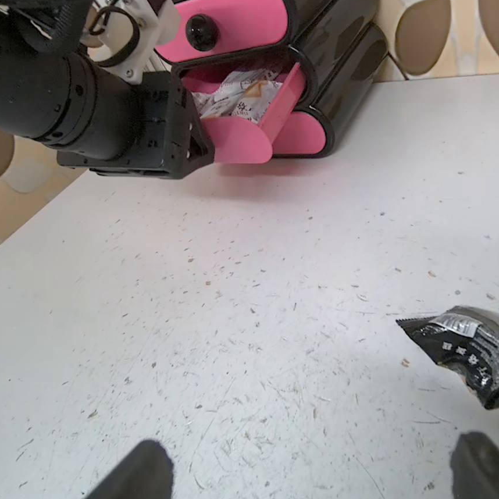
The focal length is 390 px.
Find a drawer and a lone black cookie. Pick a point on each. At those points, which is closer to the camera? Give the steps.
Drawer: at (281, 18), depth: about 35.6 cm
Lone black cookie: at (476, 357), depth: about 22.1 cm
Depths: 22.1 < 35.6
Closer: lone black cookie
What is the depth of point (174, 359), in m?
0.326
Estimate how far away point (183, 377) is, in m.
0.311
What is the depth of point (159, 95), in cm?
29.5
